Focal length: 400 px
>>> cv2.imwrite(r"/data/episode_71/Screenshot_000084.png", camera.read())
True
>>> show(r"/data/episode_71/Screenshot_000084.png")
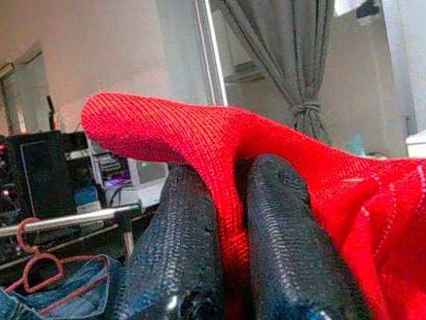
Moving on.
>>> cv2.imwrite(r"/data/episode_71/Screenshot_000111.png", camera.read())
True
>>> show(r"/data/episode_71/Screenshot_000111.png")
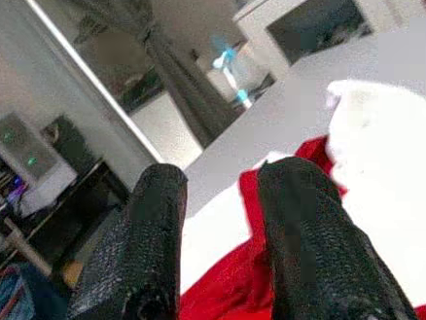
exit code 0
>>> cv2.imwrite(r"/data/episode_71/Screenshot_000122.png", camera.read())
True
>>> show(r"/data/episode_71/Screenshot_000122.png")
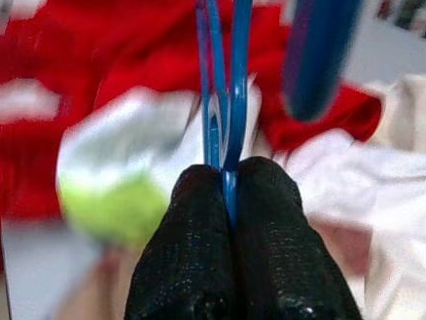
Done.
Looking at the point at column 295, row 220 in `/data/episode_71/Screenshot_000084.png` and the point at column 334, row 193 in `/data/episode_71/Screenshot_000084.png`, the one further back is the point at column 334, row 193 in `/data/episode_71/Screenshot_000084.png`.
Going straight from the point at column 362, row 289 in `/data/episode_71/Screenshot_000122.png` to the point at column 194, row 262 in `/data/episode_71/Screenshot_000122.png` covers 16.4 centimeters.
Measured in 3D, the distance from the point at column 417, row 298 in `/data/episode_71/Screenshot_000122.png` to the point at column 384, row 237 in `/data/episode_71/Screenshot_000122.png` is 4.5 centimeters.
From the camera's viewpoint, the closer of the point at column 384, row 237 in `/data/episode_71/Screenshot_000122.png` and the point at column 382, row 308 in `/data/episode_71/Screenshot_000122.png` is the point at column 382, row 308 in `/data/episode_71/Screenshot_000122.png`.
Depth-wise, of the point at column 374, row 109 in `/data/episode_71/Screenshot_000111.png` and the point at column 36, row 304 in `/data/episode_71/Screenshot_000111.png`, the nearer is the point at column 374, row 109 in `/data/episode_71/Screenshot_000111.png`.
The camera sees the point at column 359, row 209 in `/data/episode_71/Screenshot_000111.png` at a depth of 33.4 centimeters.
